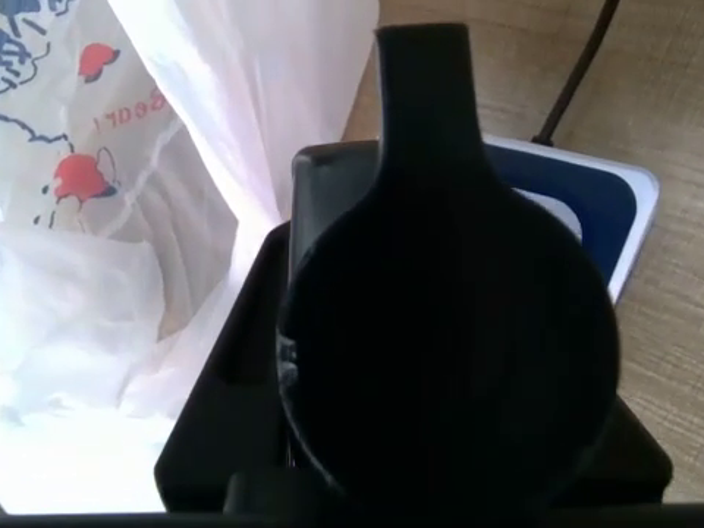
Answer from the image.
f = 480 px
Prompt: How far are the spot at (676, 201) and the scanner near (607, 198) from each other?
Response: Somewhere around 73 mm.

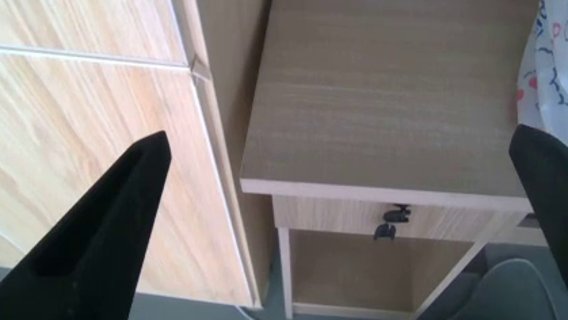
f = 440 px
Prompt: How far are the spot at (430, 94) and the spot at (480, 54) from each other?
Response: Somewhere around 101 mm.

